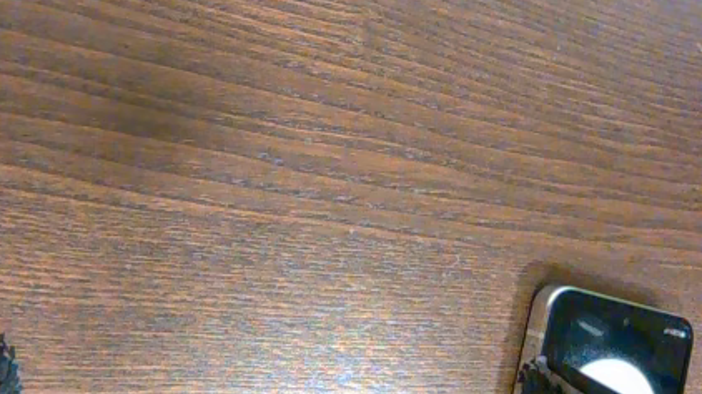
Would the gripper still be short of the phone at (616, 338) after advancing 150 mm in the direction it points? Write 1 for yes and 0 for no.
0
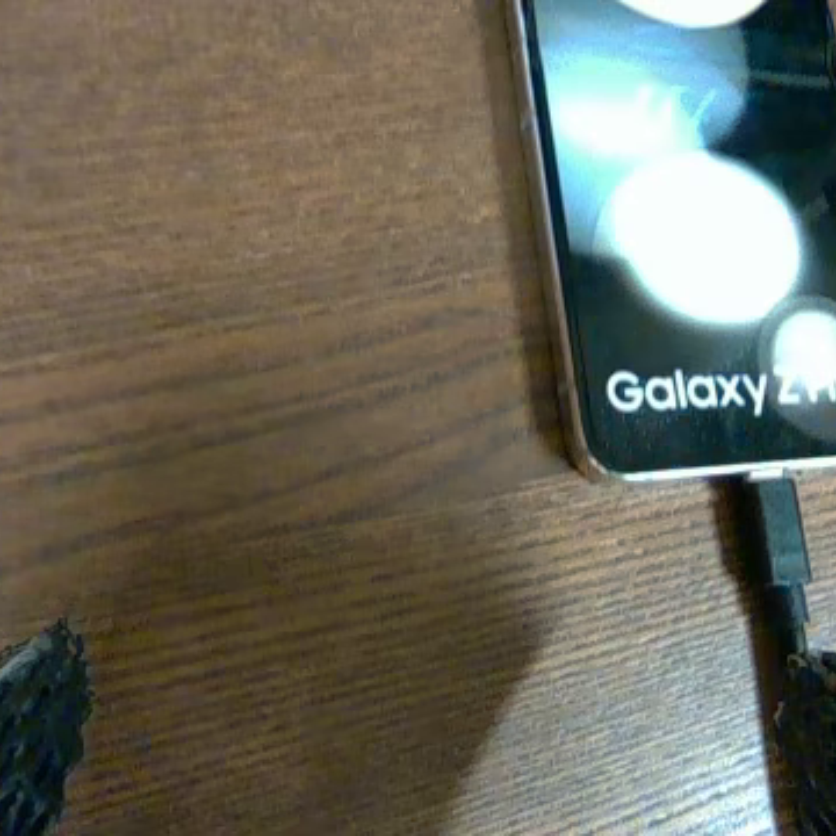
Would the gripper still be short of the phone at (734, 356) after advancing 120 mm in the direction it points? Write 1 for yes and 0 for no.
0
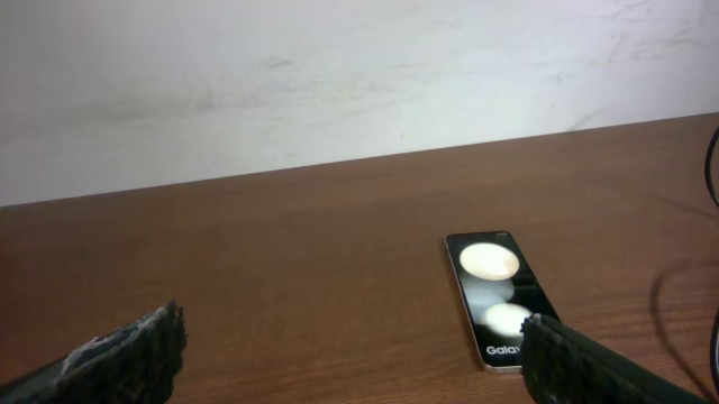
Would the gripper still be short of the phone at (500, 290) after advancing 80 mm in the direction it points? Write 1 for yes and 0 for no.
1
